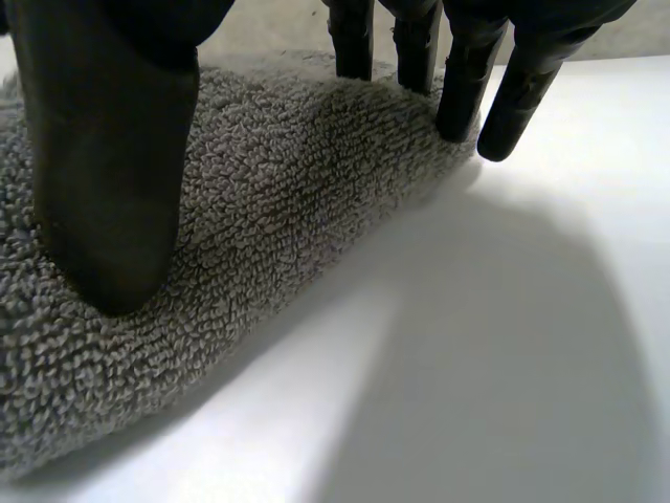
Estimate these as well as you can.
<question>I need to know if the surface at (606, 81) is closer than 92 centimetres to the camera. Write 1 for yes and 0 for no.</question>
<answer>1</answer>
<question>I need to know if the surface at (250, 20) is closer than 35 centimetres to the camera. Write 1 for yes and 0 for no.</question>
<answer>0</answer>
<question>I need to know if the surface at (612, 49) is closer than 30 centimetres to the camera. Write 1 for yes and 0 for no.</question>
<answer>0</answer>
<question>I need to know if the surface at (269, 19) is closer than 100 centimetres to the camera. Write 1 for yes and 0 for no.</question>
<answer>1</answer>
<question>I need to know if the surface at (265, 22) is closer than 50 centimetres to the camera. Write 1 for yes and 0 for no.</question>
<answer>0</answer>
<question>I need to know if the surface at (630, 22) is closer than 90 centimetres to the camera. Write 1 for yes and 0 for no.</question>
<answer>1</answer>
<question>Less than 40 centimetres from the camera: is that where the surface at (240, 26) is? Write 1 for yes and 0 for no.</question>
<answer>0</answer>
